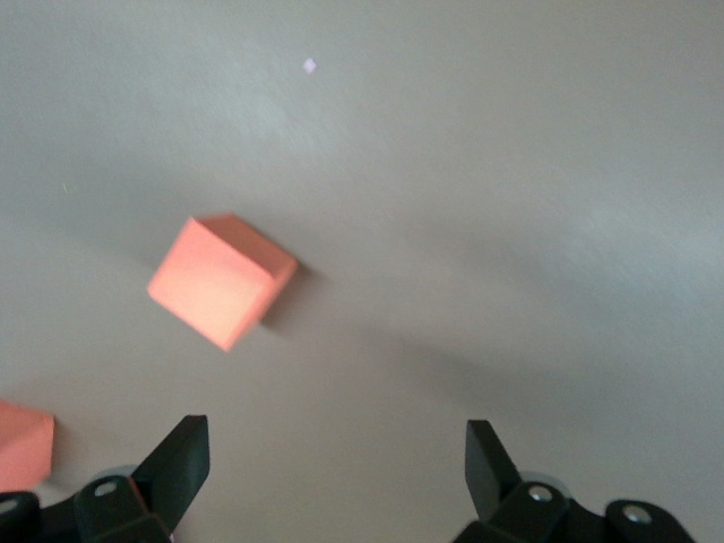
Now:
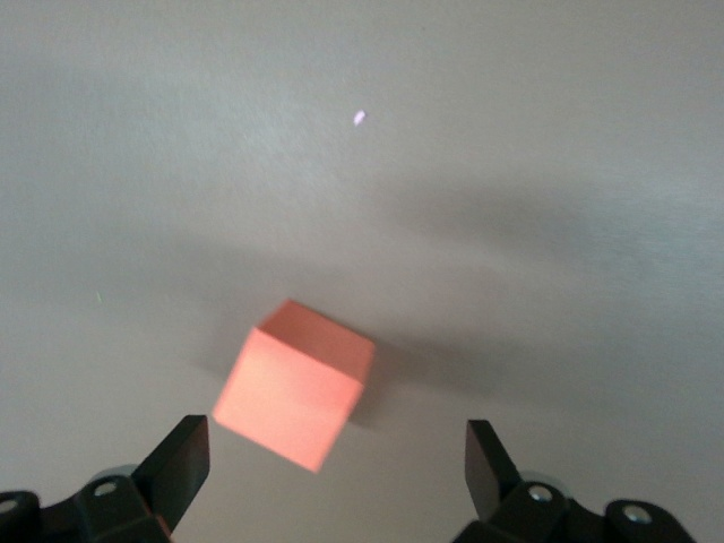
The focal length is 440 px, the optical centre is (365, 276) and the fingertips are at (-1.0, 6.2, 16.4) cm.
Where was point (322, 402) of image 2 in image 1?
[239, 288]
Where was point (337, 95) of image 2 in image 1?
[295, 44]
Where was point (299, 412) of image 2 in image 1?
[218, 294]
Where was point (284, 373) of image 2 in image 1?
[210, 259]
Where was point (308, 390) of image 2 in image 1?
[228, 277]
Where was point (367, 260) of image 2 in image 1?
[302, 190]
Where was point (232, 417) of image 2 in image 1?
[161, 292]
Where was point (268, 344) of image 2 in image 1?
[201, 232]
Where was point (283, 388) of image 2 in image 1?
[208, 271]
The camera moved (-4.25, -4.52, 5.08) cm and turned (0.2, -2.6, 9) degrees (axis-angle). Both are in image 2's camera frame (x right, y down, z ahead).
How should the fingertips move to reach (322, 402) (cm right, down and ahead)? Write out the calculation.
In image 1: (239, 288)
Lens distortion: small
Without the rotation = (239, 288) rotated by (-0.2, 2.6, -9) degrees = (264, 307)
Shift in y = 307 - 402 = -95 px
Pixels from centre = 307 - 276 = 31 px
Depth = (focal length * move down - pixels from centre * move ahead) / shift = (440 * (-4.52) - 31 * 5.08) / (-95) = (-1988.8 - 157.48) / (-95) = -2146.28 / (-95) = 22.6 cm
Right of the camera = (x - centre x) * depth / focal length = (322 - 365) * 22.6 / 440 = -2.2 cm
Down from the camera = (y - centre y) * depth / focal length = (402 - 276) * 22.6 / 440 = 6.5 cm
Offset = (right, down, depth) - fingertips = (-2.2, 6.5, 22.6) - (-1.0, 6.2, 16.4) = (-1.2, 0.3, 6.2) cm
Would the fingertips close on that exact spot? no
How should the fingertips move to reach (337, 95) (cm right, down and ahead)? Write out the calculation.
In image 1: (295, 44)
Lens distortion: small
Without the rotation = (295, 44) rotated by (-0.2, 2.6, -9) degrees = (280, 60)
Shift in x = 280 - 337 = -57 px
Pixels from centre = 280 - 365 = -85 px
Depth = (focal length * move right - pixels from centre * move ahead) / shift = (440 * (-4.25) - (-85) * 5.08) / (-57) = (-1870 - (-431.8)) / (-57) = -1438.2 / (-57) = 25.2 cm
Right of the camera = (x - centre x) * depth / focal length = (337 - 365) * 25.2 / 440 = -1.6 cm
Down from the camera = (y - centre y) * depth / focal length = (95 - 276) * 25.2 / 440 = -10.4 cm
Offset = (right, down, depth) - fingertips = (-1.6, -10.4, 25.2) - (-1.0, 6.2, 16.4) = (-0.6, -16.6, 8.8) cm
Would the fingertips close on that exact spot? no
